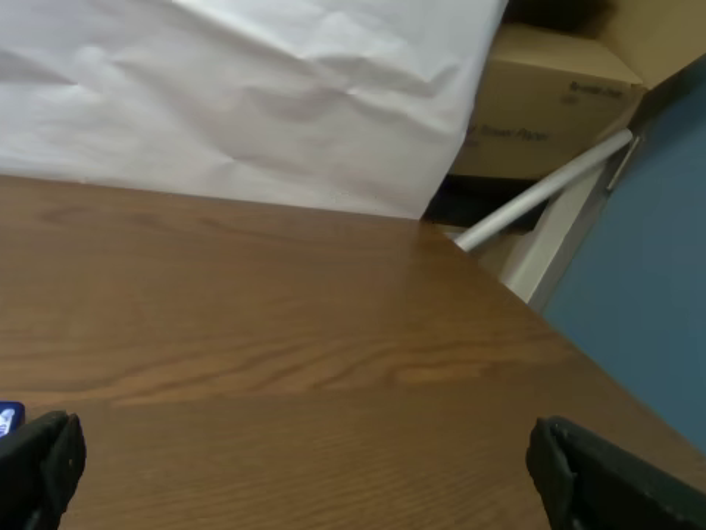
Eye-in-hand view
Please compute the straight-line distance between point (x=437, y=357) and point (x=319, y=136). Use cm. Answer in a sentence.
The straight-line distance between point (x=437, y=357) and point (x=319, y=136) is 32.8 cm.
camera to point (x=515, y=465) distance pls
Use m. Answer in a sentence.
In this image, the depth of point (x=515, y=465) is roughly 0.370 m.
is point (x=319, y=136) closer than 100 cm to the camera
yep
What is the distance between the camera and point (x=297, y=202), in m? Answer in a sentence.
Along the camera's viewing axis, point (x=297, y=202) is 0.673 m out.
